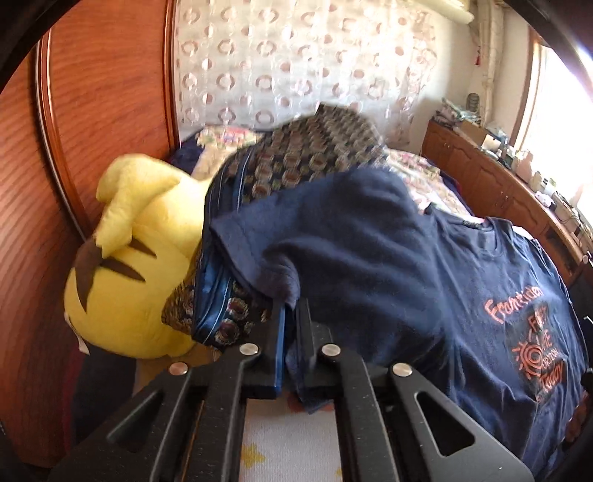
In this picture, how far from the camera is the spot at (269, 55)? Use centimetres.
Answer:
roughly 127.5 centimetres
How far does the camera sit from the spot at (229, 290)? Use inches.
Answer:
roughly 4.5 inches
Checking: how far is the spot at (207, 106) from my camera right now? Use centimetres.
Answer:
roughly 154.4 centimetres
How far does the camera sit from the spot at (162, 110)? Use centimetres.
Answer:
roughly 75.0 centimetres
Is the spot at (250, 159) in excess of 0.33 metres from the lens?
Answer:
no
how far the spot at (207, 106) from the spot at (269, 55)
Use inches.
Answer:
roughly 26.1 inches
